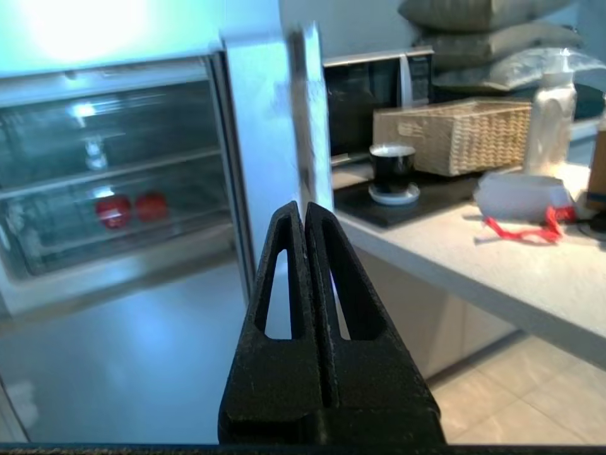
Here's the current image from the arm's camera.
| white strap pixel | not in the image |
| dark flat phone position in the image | no dark flat phone in view |
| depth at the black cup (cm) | 86 |
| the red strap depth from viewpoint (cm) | 69 |
